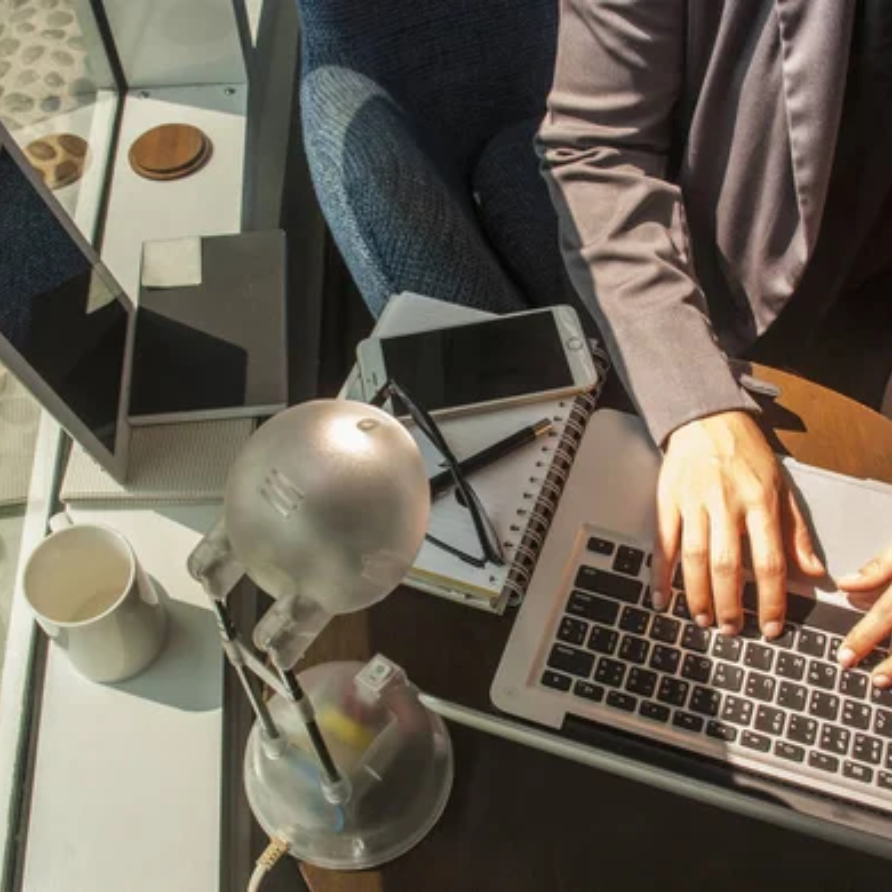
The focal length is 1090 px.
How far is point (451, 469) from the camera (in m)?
0.908
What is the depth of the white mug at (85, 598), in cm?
90.8
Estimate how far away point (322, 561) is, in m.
0.542
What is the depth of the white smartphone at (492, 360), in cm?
99.1
